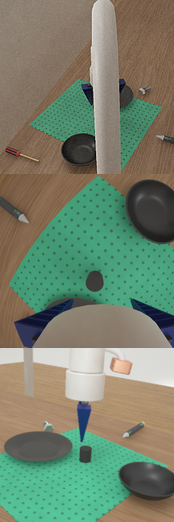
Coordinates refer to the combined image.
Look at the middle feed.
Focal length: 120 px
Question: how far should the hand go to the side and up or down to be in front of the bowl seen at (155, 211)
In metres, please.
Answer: 0.100 m to the right, 0.136 m up

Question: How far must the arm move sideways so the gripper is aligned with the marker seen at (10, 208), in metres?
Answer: 0.183 m to the left

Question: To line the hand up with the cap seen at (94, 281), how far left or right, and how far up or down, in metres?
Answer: 0.011 m to the left, 0.015 m up

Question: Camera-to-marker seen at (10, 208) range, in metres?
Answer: 0.169 m

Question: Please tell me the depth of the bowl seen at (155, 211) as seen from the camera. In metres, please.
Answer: 0.192 m

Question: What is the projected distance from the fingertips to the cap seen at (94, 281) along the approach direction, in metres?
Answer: 0.037 m

